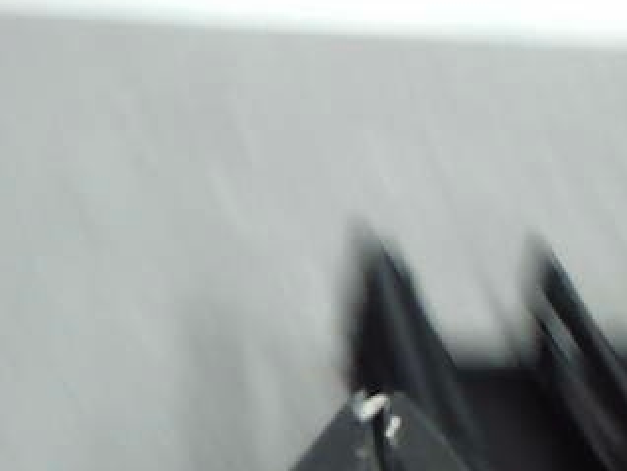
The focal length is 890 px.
Prompt: Distance from the surface at (188,56) to the surface at (330,150)?
Response: About 14.3 cm.

Prompt: distance camera the surface at (83,379)
Response: About 39.0 cm.

Prompt: Depth of the surface at (592,99) from the viewer?
Response: About 65.6 cm.

Prompt: So how far is the surface at (83,379) from the surface at (592,99)?
Response: About 43.7 cm.

Prompt: Depth reading at the surface at (81,87)?
Response: About 58.5 cm.

Prompt: Please identify which of the surface at (330,150) and the surface at (432,56) is nearest the camera.
Response: The surface at (330,150).

Prompt: Give the depth of the surface at (188,56) relative to the camera.
Response: About 63.4 cm.

Prompt: Give me the range from the camera to the surface at (97,50).
Response: About 62.4 cm.

